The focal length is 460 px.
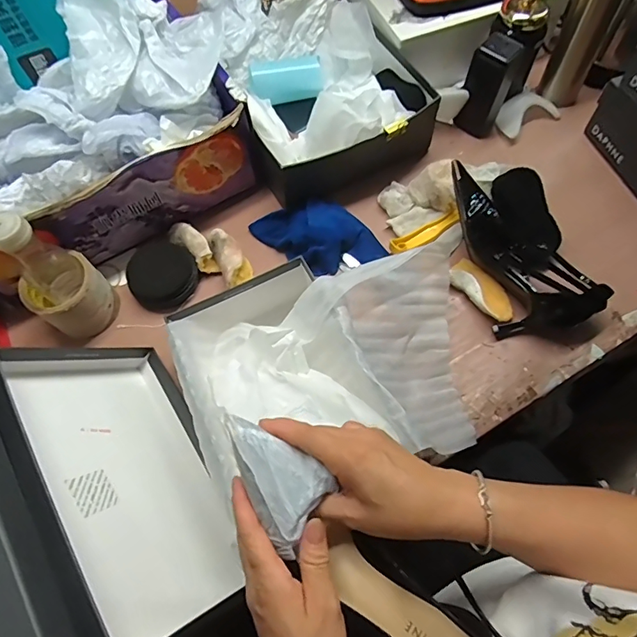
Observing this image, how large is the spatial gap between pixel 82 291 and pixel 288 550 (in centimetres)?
40.4

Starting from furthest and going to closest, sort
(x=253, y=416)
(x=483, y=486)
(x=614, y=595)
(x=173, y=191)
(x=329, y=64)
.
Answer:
1. (x=329, y=64)
2. (x=173, y=191)
3. (x=253, y=416)
4. (x=483, y=486)
5. (x=614, y=595)

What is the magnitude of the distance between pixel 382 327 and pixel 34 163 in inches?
18.69

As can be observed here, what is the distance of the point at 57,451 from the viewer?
0.444m

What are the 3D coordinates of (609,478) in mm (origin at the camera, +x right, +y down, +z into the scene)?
(502, 276, 780)

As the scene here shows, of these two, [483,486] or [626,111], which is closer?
[483,486]

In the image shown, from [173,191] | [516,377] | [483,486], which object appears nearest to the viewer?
[483,486]

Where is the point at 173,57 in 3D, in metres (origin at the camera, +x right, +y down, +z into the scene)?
(-0.187, -0.337, 0.610)

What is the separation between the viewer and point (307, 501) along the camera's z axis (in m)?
0.330

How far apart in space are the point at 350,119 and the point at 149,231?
313 mm

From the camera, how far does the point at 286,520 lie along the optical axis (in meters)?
0.324

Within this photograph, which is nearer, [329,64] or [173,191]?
[173,191]

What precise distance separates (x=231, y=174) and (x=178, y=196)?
0.081 m

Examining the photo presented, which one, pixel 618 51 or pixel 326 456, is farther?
pixel 618 51

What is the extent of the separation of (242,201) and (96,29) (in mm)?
275

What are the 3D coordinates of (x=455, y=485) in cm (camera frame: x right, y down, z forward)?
(10.0, 12.2, 33.0)

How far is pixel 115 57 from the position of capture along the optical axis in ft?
1.906

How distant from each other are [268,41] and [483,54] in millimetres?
321

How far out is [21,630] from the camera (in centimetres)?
33.7

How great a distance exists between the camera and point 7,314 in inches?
25.26

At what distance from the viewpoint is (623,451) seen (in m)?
0.813

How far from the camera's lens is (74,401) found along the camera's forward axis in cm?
50.0

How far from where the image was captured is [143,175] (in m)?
0.581
